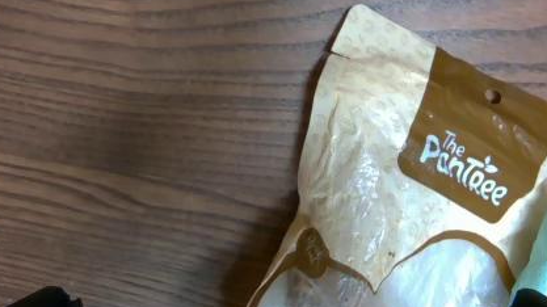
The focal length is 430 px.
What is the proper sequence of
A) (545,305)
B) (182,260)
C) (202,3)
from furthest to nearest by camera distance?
(182,260), (202,3), (545,305)

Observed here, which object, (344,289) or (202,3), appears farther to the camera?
(202,3)

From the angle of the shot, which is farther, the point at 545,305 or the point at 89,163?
the point at 89,163

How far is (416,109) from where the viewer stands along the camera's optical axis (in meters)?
0.179

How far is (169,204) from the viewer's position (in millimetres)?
213

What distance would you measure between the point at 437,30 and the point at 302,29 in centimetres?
6.3

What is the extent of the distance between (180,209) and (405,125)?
0.378ft

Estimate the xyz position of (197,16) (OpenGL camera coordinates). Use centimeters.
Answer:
(-3.5, 6.3, -19.8)

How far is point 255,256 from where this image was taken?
0.217m

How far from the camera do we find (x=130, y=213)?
21.4 cm

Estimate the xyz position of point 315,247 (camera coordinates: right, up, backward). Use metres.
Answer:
(0.018, -0.039, -0.178)

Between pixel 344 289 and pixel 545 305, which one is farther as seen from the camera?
pixel 344 289

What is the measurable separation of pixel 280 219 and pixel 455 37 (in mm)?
121

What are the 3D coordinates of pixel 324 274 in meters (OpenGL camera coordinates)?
(0.021, -0.051, -0.177)

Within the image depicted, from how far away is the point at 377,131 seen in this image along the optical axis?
0.176 m

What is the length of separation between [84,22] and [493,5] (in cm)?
19.0

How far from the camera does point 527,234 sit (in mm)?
198

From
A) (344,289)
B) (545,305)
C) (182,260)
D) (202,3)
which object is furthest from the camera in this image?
(182,260)

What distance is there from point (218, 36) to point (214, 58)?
0.034 feet

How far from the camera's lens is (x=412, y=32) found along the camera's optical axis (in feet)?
0.648

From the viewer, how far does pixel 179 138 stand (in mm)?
208

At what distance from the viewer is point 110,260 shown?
21.9 centimetres

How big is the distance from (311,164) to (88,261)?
0.128m
